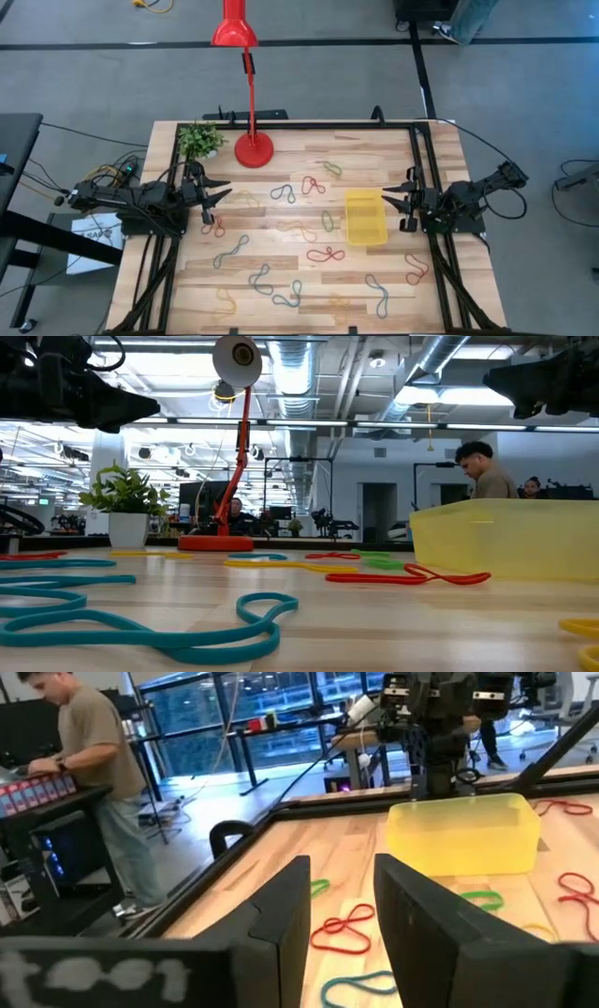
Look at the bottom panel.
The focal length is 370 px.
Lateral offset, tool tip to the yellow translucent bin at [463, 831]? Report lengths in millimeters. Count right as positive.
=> 176
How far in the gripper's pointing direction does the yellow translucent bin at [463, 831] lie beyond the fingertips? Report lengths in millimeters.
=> 322
